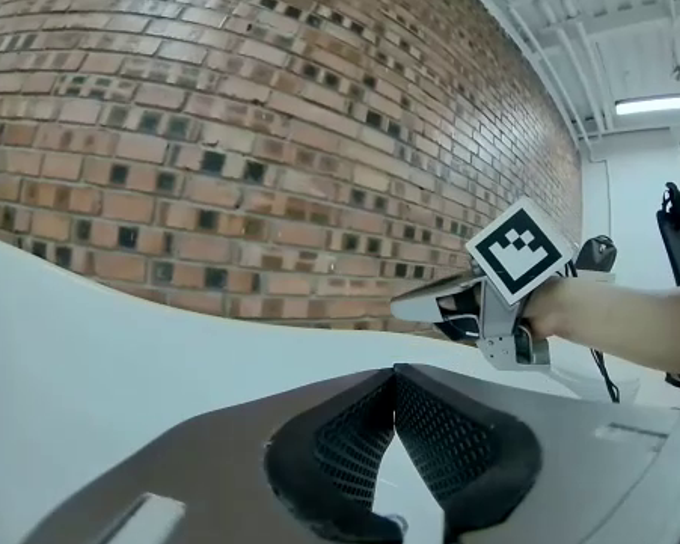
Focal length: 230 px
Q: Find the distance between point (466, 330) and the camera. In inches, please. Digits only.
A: 8.9
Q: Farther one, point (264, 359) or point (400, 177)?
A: point (400, 177)
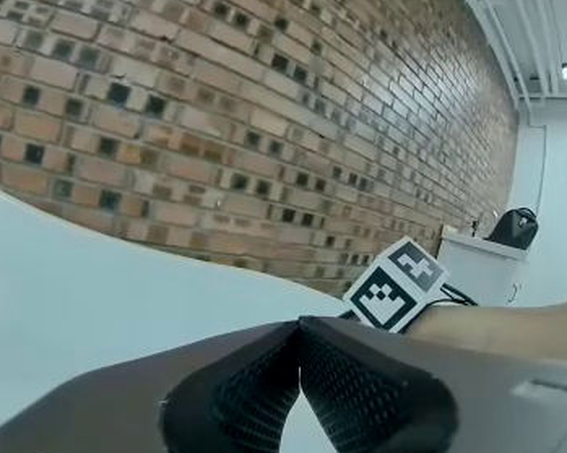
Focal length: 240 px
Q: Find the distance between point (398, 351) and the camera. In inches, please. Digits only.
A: 3.0
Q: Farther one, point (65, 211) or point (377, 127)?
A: point (377, 127)
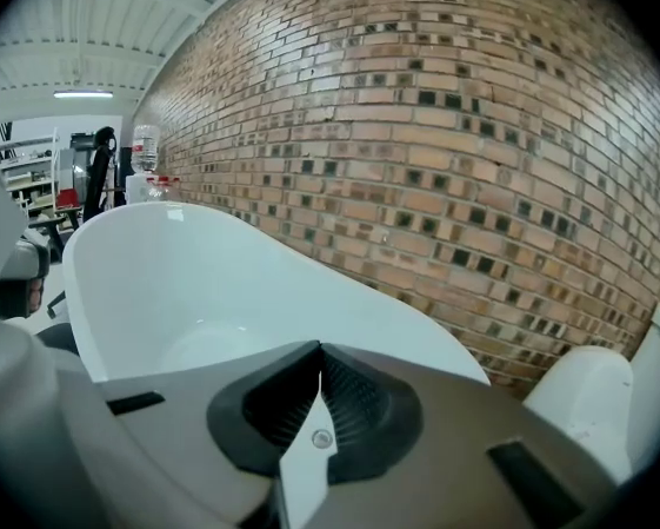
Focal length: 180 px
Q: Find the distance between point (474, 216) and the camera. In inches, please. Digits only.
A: 15.4
